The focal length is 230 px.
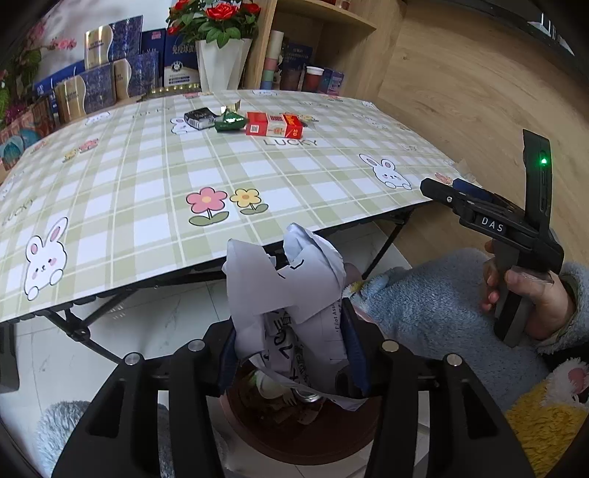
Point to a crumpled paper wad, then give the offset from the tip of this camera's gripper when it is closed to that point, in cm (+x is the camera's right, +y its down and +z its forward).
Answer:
(287, 291), offset (-0.2, -1.3, -2.4)

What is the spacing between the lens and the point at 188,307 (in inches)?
24.22

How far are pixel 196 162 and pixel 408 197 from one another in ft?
0.98

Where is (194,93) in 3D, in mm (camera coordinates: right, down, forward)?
(-260, -399, 461)

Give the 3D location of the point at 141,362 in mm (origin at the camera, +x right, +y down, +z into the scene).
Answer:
(-56, 44, 62)

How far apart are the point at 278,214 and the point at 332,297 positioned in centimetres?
12.6

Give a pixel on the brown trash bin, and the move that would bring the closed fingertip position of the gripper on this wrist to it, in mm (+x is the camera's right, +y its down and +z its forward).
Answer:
(295,438), offset (4, 290, 146)

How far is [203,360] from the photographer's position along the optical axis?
71 millimetres

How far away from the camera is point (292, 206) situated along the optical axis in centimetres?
22.9

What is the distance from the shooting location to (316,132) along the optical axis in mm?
385

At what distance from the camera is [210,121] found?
31.4 cm

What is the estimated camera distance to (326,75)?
0.75m

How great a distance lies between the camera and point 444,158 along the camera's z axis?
1.731 feet

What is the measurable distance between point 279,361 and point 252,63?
77.2 centimetres

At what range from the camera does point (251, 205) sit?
0.22 metres

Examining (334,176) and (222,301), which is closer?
(334,176)

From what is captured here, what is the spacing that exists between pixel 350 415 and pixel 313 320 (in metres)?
0.32

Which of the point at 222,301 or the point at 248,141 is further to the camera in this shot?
the point at 222,301

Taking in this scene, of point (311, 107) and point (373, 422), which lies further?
point (311, 107)
